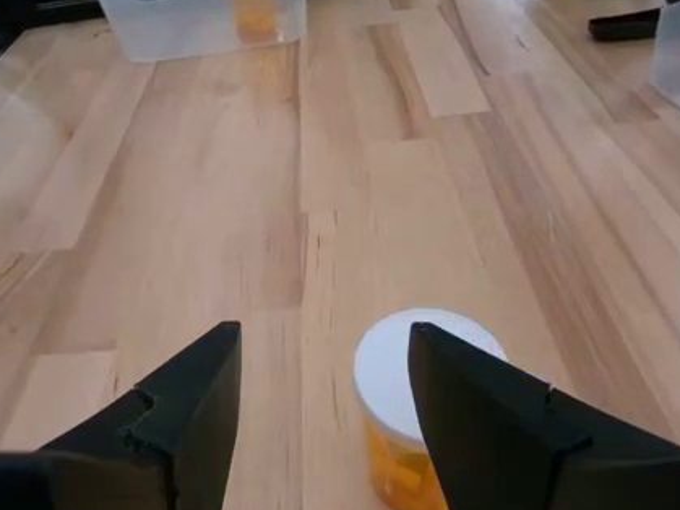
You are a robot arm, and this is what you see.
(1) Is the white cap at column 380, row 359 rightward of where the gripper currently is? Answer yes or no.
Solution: Yes.
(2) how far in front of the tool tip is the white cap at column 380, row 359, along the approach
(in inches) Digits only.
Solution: 1.7
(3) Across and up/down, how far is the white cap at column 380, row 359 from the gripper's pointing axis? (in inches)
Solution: right by 0.7; down by 1.2
